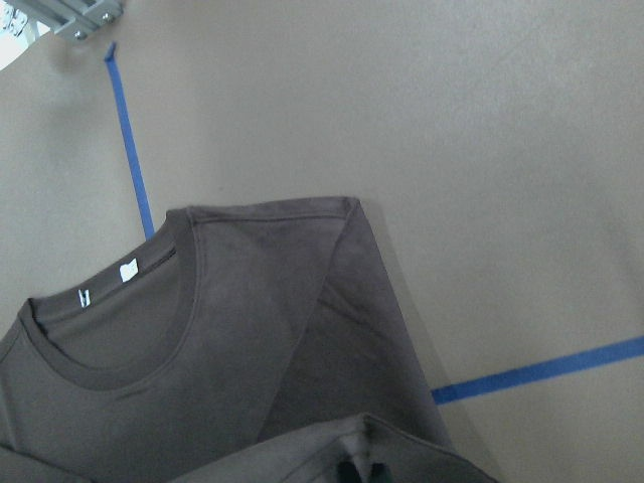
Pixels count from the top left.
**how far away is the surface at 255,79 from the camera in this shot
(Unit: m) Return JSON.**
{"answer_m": 0.365}

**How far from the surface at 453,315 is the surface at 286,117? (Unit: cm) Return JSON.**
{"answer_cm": 18.8}

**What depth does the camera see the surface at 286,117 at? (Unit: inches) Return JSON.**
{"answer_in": 13.9}

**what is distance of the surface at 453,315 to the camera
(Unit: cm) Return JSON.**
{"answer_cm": 29.5}

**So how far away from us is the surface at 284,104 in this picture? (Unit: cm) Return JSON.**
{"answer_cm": 35.4}

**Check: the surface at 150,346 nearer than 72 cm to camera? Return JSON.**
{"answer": true}

